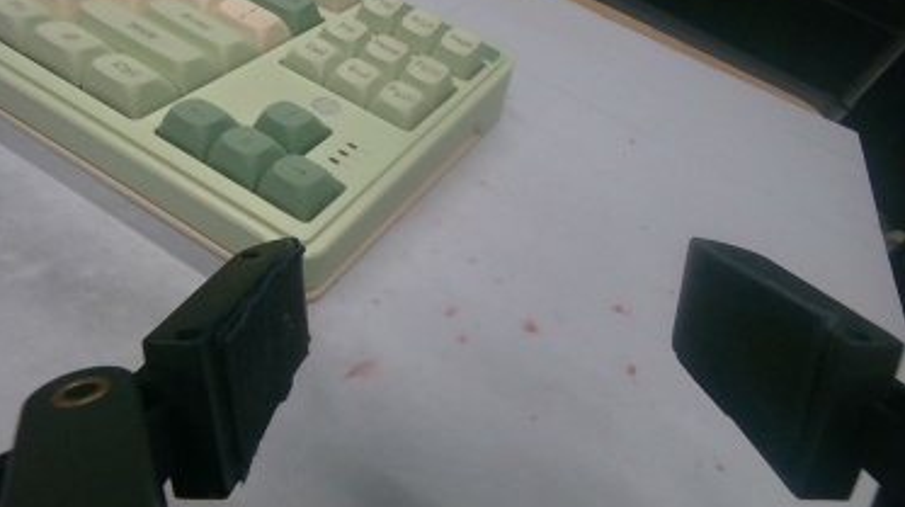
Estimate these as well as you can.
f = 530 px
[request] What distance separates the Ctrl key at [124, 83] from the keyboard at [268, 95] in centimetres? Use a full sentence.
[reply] distance from the Ctrl key at [124, 83] to the keyboard at [268, 95] is roughly 4.3 cm
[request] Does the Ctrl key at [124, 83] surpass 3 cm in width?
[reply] No
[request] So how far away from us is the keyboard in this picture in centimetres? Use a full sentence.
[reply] In camera coordinates, the keyboard has a depth of 18.3 cm.
